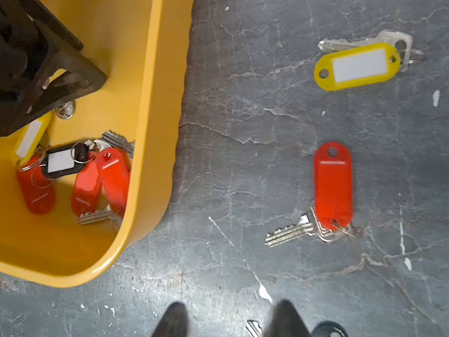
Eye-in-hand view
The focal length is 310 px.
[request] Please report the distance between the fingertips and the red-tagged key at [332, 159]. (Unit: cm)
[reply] 11.9
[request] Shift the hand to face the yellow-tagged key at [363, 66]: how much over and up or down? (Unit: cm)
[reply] 7.9 right, 3.7 up
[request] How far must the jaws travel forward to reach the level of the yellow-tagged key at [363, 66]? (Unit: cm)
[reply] 12.3
